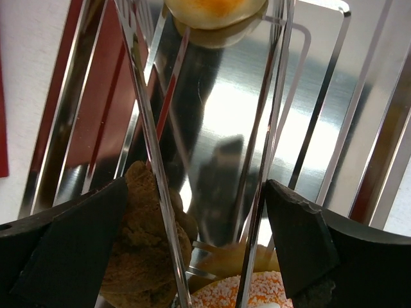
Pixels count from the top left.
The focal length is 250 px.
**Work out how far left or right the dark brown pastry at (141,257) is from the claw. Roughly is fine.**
left by 3 cm

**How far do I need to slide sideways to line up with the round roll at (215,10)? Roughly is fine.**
right by 1 cm

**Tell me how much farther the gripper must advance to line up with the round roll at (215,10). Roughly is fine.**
9 cm

